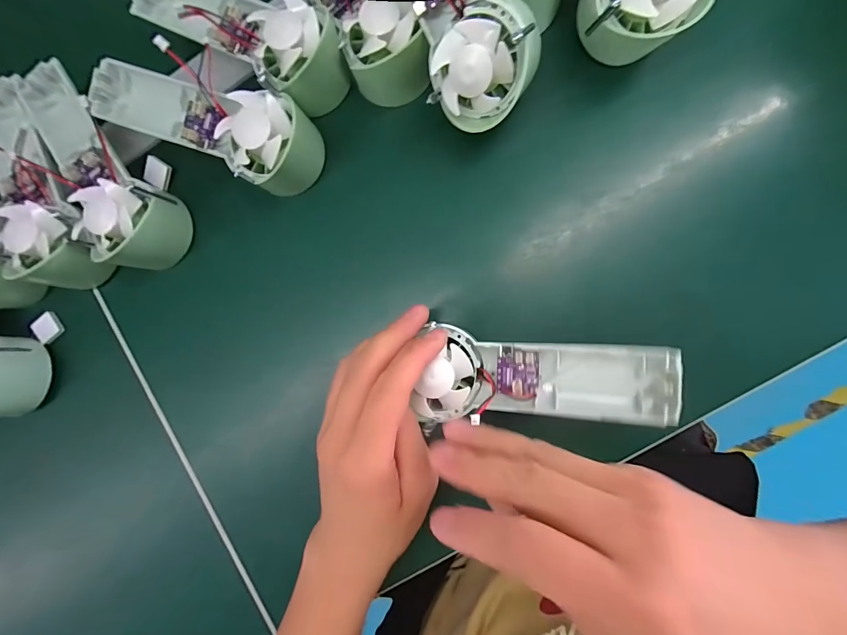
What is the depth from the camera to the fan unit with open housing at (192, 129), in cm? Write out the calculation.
Opposite edges: (94, 69), (323, 169)
True size across the line of sight ≈ 18.0 cm
Size in the image = √((323 - 94)² + (169 - 69)²) = 250 px
Focal length ≈ 360 px
Distance = focal length × true size / size in the image = 360 × 18.0 / 250 = 25.9 cm
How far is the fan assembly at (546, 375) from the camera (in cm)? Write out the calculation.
Opposite edges: (419, 377), (682, 375)
True size across the line of sight ≈ 16.0 cm
Size in the image = √((682 - 419)² + (377 - 375)²) = 263 px
Distance = focal length × true size / size in the image = 360 × 16.0 / 263 = 21.9 cm
